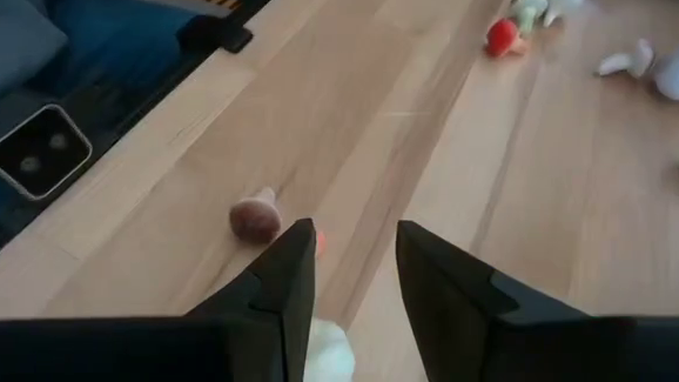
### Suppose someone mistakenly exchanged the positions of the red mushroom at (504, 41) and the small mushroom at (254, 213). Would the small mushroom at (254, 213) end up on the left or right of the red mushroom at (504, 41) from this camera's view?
right

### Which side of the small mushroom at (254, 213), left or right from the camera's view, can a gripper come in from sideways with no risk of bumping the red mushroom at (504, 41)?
left

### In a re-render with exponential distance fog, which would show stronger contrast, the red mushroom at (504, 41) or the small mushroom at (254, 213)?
the small mushroom

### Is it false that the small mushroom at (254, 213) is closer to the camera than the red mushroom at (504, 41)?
no

